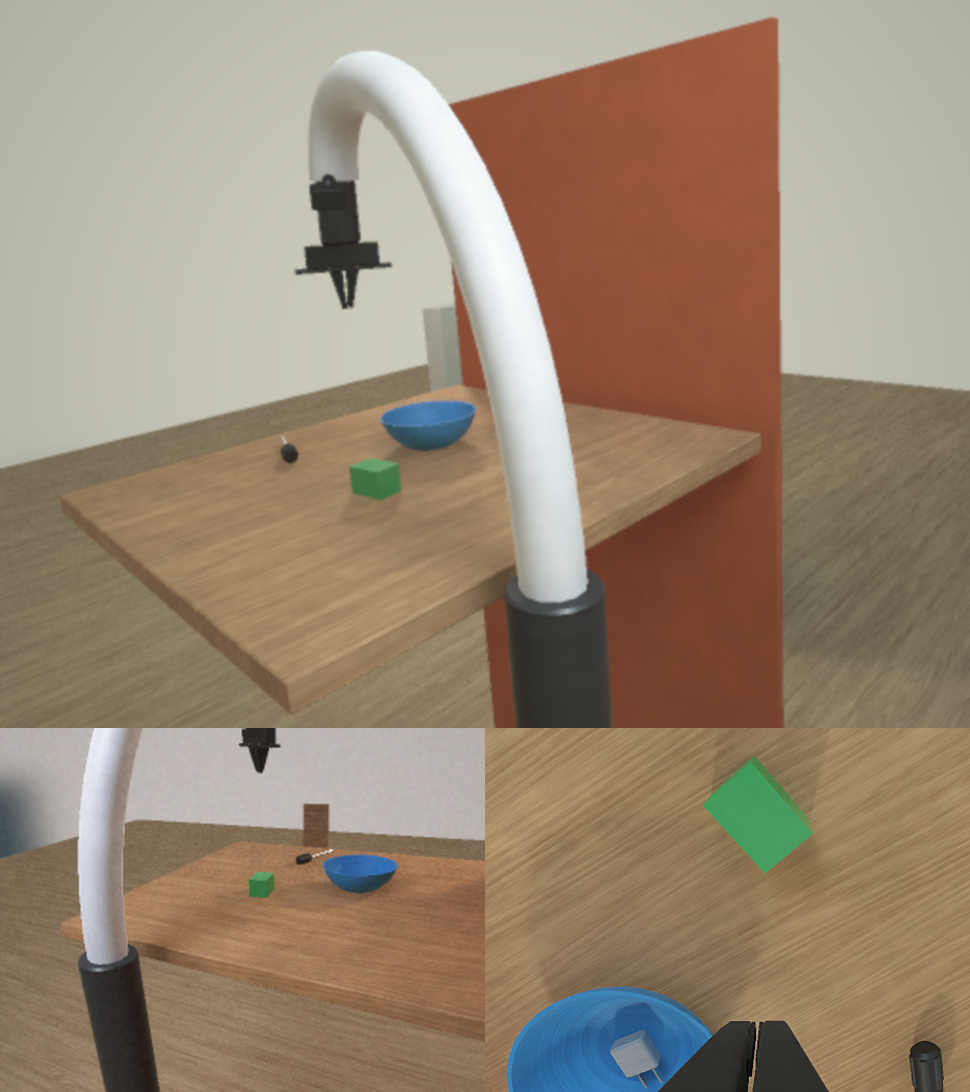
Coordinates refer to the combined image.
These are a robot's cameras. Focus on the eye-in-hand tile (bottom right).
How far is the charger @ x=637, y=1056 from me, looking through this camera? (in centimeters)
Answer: Around 42.6 centimeters
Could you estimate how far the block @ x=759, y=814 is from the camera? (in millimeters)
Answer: Around 335 millimeters
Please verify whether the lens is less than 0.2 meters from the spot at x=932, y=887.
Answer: No
